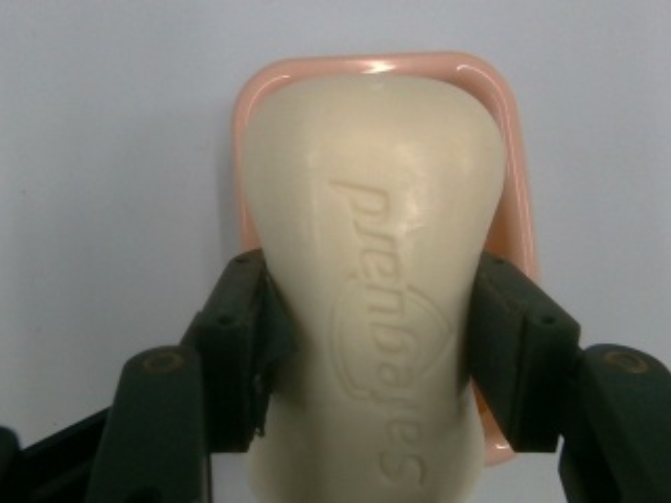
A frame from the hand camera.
Report the depth value at the spot at (3, 480).
50 mm
Check whether the distance from the camera to the spot at (359, 298) exceeds 40 mm.
Yep
Depth reading at the spot at (380, 273)?
74 mm
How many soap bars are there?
One soap bar
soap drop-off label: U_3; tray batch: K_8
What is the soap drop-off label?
U_3
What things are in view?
A cream soap bar, a pink dish, a black gripper and a pale surface are in view.
How much distance separates the camera from the spot at (342, 397)?
75 mm
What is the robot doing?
The gripper is holding a bar of soap over a pink dish.
